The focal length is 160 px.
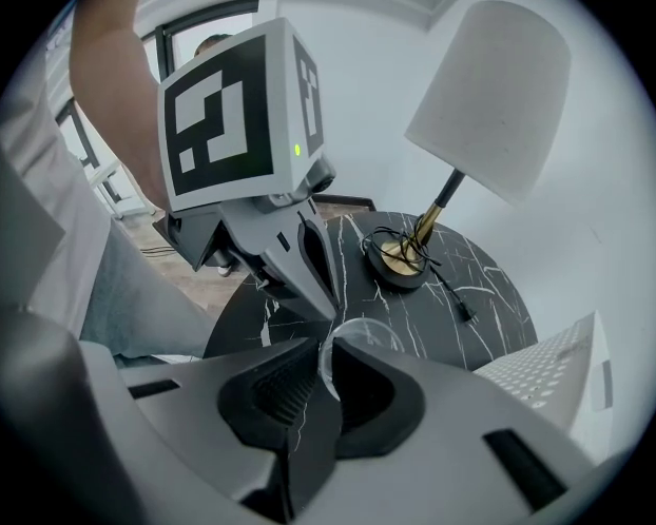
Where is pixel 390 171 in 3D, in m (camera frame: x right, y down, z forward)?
(0.573, -0.834, 1.292)

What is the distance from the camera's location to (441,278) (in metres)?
0.300

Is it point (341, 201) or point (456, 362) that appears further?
point (341, 201)

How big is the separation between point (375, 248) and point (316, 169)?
0.219 meters

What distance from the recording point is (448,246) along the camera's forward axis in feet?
1.206

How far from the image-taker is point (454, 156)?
0.095 meters

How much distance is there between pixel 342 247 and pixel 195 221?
267 millimetres

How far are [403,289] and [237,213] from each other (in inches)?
10.55

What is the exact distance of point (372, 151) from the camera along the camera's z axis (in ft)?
3.757

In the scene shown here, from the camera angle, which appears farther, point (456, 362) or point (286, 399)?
point (456, 362)

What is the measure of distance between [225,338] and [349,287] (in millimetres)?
214

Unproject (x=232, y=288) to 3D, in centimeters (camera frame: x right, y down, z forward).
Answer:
(-63.7, 17.3, 96.8)

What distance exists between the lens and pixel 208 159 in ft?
0.174

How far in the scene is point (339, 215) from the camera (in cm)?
152.8

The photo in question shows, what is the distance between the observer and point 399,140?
103.9 cm

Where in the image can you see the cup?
(361,334)

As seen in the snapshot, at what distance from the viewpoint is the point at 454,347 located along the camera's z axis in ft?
0.723

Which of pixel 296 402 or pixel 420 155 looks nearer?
pixel 296 402
